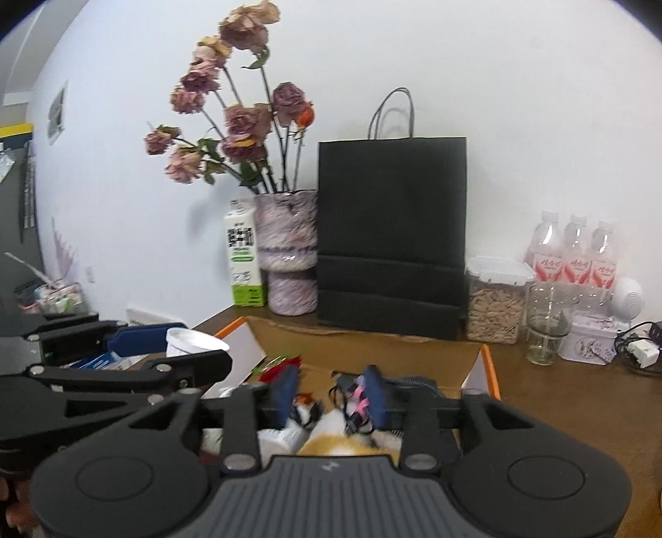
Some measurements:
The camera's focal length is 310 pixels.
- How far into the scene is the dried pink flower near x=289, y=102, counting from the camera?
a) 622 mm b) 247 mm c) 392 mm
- c
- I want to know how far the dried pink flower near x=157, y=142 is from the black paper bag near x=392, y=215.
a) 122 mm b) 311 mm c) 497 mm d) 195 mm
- c
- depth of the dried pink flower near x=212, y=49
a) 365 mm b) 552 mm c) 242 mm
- a
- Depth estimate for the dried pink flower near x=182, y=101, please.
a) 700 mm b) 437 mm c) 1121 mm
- b
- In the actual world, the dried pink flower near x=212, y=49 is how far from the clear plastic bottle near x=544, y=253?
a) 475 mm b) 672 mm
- b
